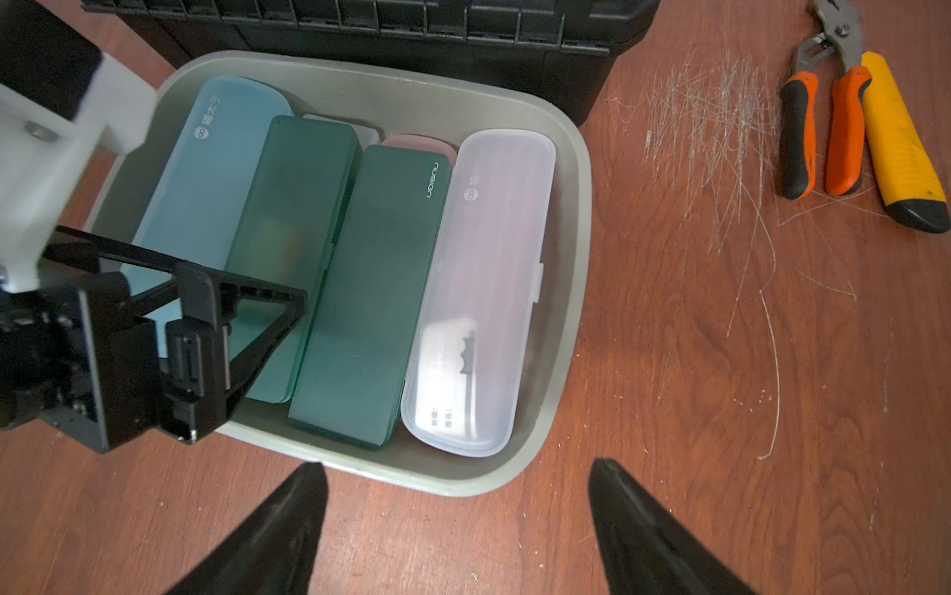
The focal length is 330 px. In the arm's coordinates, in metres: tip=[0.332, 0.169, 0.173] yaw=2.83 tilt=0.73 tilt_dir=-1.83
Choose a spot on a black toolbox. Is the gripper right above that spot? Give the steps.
Black toolbox: at (360, 26)
Where the gripper would land: (475, 435)
Error right in the image ≈ -0.072 m
Error up in the image ≈ 0.237 m
Image right, in the arm's axes = (cos(yaw), sin(yaw)) = (cos(2.83), sin(2.83)) = (-0.952, 0.307)
Image up, in the arm's axes = (-sin(yaw), cos(yaw)) = (-0.307, -0.952)
Move = error right × image right + error up × image up = -0.072 × (-0.952, 0.307) + 0.237 × (-0.307, -0.952) = (-0.004, -0.248) m
Goal = tip + move = (0.332, 0.169) + (-0.004, -0.248) = (0.328, -0.079) m
Length of the move = √((-0.004)² + (-0.248)²) = 0.248 m
Lined up (within 0.02 m)? 0.248 ≥ 0.02, so no
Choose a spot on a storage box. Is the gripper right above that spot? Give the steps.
Storage box: at (576, 288)
Where the gripper would land: (475, 435)
Error right in the image ≈ 0.064 m
Error up in the image ≈ 0.083 m
Image right, in the arm's axes = (cos(yaw), sin(yaw)) = (cos(2.83), sin(2.83)) = (-0.952, 0.307)
Image up, in the arm's axes = (-sin(yaw), cos(yaw)) = (-0.307, -0.952)
Move = error right × image right + error up × image up = 0.064 × (-0.952, 0.307) + 0.083 × (-0.307, -0.952) = (-0.086, -0.059) m
Goal = tip + move = (0.332, 0.169) + (-0.086, -0.059) = (0.246, 0.110) m
Length of the move = √((-0.086)² + (-0.059)²) = 0.104 m
Lined up (within 0.02 m)? 0.104 ≥ 0.02, so no
